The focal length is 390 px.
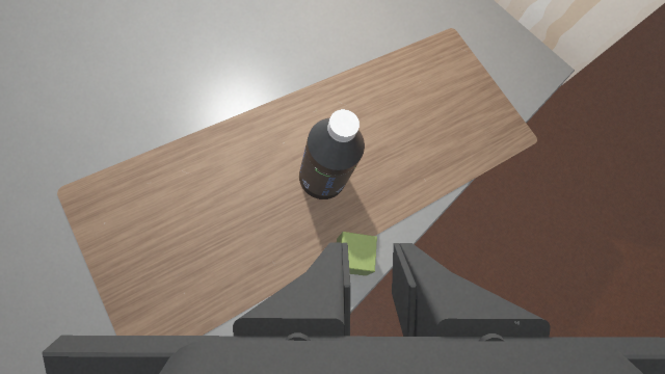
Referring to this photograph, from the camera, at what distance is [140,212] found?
477 mm

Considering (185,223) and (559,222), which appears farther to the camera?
(559,222)

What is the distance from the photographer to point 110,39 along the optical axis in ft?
1.801

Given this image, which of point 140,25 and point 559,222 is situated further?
point 559,222

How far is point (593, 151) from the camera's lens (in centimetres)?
155.1

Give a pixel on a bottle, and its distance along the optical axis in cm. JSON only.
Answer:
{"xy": [331, 155], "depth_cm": 41.2}

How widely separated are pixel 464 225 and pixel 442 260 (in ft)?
0.503

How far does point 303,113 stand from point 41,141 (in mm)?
333

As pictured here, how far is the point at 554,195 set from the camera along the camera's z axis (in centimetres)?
145.0

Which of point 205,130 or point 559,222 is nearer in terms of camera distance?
point 205,130

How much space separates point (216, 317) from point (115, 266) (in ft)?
0.428

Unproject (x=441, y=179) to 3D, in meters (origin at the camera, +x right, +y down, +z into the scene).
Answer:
(0.156, -0.011, 0.562)

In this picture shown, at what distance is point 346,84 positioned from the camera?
58.9 centimetres

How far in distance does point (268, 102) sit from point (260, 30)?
0.413ft

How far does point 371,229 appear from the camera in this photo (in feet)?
1.705

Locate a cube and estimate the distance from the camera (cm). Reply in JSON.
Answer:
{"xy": [360, 252], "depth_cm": 46.2}

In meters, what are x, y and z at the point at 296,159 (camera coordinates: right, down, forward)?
(-0.049, -0.038, 0.535)

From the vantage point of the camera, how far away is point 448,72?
0.629 metres

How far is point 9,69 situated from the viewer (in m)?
0.511
